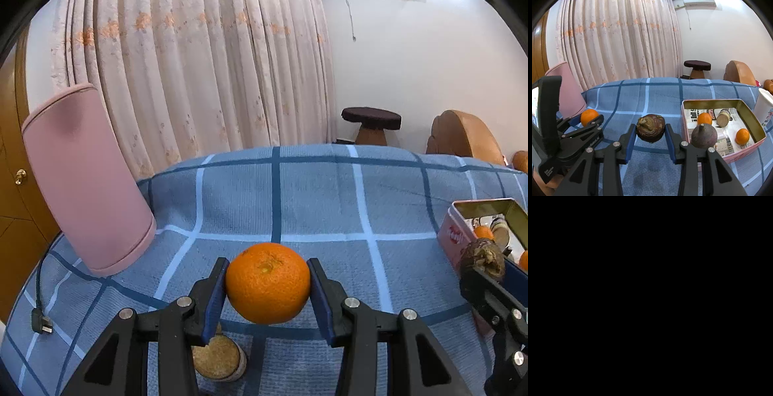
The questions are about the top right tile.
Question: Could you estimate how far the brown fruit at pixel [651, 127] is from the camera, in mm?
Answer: 106

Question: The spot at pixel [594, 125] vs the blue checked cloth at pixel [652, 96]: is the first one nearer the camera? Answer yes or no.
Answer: yes

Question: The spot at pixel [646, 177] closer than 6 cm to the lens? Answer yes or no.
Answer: no

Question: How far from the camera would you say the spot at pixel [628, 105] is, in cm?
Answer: 28.6

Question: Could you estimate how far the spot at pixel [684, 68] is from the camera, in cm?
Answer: 229.6

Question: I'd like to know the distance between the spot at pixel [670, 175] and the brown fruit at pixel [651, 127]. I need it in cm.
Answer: 9.6

